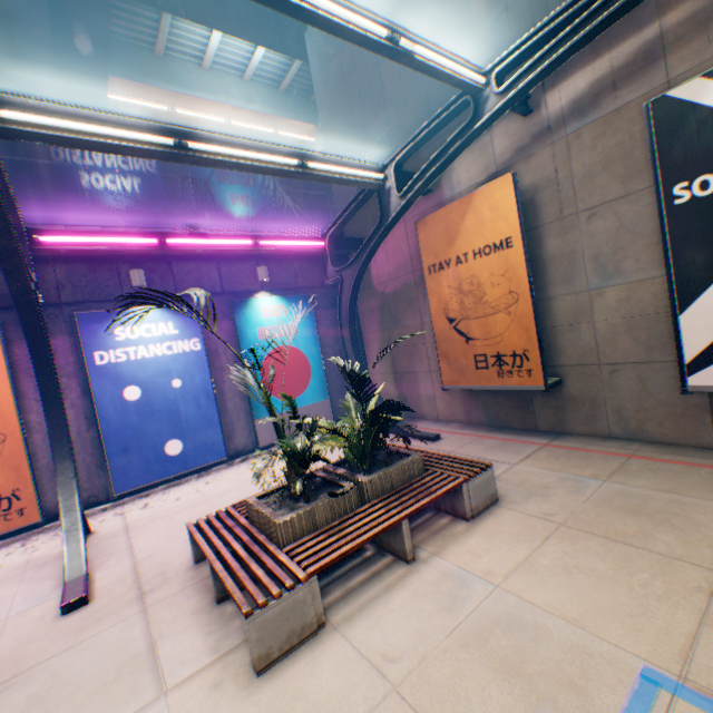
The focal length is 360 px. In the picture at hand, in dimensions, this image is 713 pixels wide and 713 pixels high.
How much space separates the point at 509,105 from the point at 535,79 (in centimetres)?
52

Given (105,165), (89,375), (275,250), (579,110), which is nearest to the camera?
(579,110)

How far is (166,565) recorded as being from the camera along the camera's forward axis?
5.40 metres

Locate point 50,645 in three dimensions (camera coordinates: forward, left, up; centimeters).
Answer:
(412, 354, -335)

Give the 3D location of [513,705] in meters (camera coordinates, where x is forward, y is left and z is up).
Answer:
(2.63, -1.15, -2.58)

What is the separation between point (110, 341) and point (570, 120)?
10.9 meters

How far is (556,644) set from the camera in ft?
9.98

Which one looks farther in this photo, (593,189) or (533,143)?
(533,143)

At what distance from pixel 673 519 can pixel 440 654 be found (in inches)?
135

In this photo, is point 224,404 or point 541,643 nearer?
point 541,643

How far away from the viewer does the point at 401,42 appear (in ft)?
16.7

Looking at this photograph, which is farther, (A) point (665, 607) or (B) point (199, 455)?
(B) point (199, 455)

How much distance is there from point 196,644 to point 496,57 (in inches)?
443

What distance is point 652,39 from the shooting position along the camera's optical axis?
5.72 m

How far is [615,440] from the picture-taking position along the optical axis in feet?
23.0

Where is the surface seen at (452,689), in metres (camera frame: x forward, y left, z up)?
(2.83, -0.76, -2.64)

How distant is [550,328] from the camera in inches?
304

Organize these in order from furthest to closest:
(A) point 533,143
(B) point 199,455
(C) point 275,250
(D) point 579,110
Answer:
(C) point 275,250
(B) point 199,455
(A) point 533,143
(D) point 579,110

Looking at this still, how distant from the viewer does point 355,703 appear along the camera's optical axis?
285 centimetres

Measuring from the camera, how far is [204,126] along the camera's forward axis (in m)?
16.6

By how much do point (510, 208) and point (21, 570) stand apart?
11.0 metres

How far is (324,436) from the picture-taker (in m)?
4.79

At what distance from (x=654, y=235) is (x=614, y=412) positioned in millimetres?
3319
